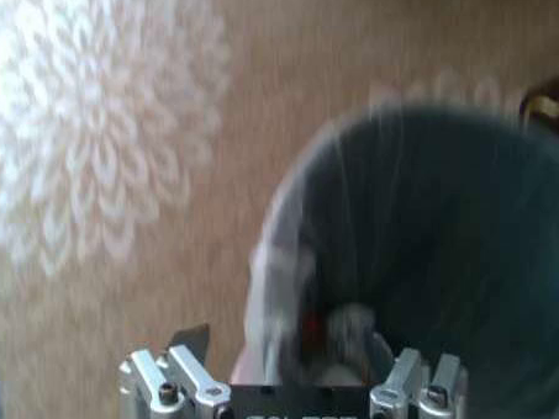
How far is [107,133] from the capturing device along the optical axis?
658mm

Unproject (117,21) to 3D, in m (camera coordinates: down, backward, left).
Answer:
(-0.264, -0.738, 0.303)

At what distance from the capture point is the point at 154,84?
0.69 meters

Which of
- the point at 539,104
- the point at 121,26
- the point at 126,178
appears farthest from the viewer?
the point at 121,26

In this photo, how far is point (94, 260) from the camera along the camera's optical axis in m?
0.59

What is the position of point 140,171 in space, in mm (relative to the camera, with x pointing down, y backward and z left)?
(-46, -636, 224)

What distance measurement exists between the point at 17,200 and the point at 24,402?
9.48 inches

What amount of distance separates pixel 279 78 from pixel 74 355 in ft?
1.47

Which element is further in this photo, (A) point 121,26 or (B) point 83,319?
(A) point 121,26

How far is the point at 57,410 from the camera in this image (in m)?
0.53

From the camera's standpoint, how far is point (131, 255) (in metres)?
0.59

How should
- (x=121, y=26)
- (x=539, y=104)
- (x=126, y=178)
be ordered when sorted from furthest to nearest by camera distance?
(x=121, y=26), (x=126, y=178), (x=539, y=104)

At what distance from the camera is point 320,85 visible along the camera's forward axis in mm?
661

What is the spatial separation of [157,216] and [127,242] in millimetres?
52

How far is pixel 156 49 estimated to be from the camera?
713mm

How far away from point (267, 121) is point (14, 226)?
1.373 feet

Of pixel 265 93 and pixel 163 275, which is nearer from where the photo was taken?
pixel 163 275

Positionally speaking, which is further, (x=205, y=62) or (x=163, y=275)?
(x=205, y=62)

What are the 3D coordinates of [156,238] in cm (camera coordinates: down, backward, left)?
(3.2, -59.8, 18.6)

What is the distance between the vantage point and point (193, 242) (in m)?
0.59

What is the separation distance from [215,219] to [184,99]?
0.594ft

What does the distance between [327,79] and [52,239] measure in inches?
18.65

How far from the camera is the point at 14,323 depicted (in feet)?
1.86
